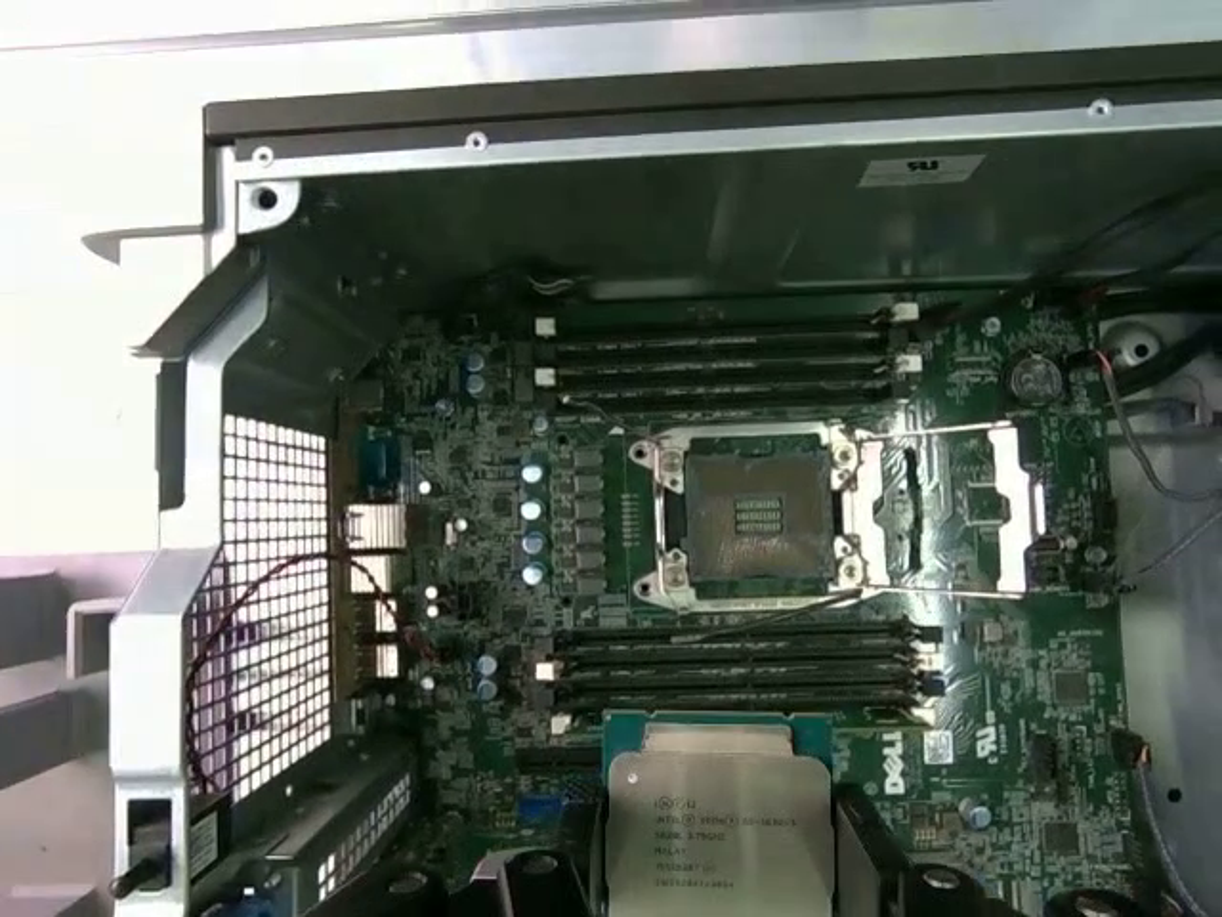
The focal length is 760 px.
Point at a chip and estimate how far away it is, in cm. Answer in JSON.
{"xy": [760, 520], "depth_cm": 30.4}
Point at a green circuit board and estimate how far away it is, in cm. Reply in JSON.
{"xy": [995, 778], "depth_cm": 29.5}
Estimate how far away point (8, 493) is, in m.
0.35
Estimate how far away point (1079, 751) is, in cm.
29.4
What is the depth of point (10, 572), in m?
0.34
